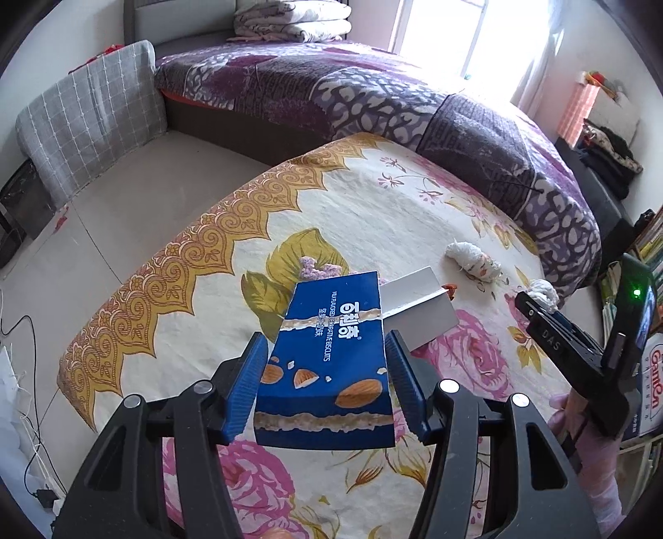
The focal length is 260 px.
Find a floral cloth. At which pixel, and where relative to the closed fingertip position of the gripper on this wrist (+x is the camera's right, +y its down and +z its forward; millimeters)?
(199, 299), offset (-133, -9, 113)

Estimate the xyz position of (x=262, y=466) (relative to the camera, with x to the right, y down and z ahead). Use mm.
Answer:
(-55, 164, 169)

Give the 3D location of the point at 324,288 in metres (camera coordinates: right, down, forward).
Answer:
(-0.001, 0.008, 0.156)

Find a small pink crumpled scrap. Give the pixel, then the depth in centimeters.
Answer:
[310, 271], 25.8 centimeters

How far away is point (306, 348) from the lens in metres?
0.116

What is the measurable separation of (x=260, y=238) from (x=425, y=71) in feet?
4.128

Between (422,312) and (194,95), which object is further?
(194,95)

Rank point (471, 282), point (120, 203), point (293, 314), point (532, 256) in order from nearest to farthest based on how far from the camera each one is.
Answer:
point (293, 314)
point (471, 282)
point (532, 256)
point (120, 203)

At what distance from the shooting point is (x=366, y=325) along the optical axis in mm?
122

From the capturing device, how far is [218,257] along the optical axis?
274mm

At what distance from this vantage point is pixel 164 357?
0.672 feet

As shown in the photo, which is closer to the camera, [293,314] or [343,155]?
[293,314]

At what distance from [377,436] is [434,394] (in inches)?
1.17

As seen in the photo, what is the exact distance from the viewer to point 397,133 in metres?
0.484

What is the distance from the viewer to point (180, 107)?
2.540ft

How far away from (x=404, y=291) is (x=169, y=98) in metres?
1.216

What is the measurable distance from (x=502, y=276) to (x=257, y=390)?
363 mm

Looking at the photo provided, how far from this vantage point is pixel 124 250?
551mm

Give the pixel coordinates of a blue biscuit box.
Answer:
(332, 365)

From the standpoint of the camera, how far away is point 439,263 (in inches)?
12.30
